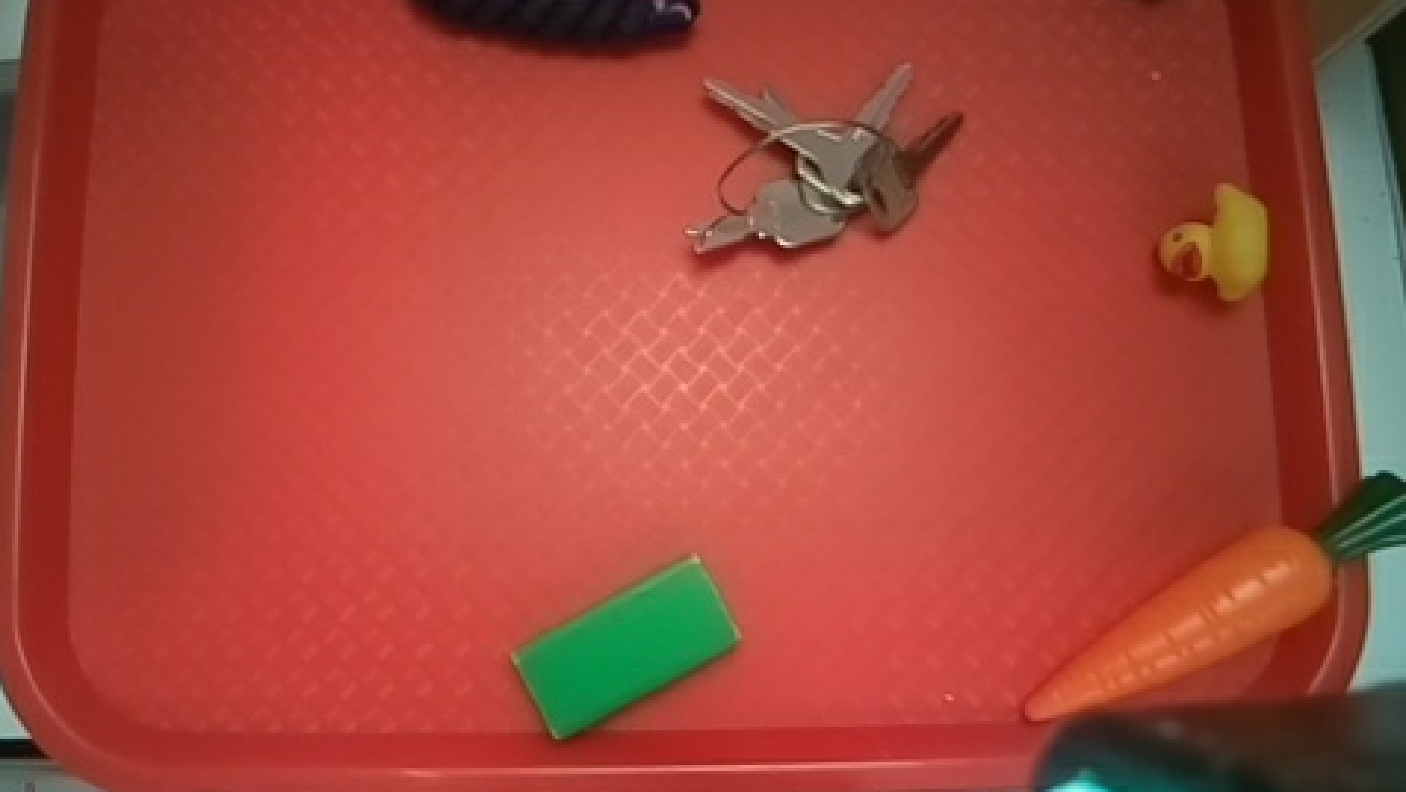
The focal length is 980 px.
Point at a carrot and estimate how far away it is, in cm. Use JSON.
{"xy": [1221, 607], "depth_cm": 27.8}
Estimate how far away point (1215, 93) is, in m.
0.313
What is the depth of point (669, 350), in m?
0.303
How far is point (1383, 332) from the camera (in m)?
0.310
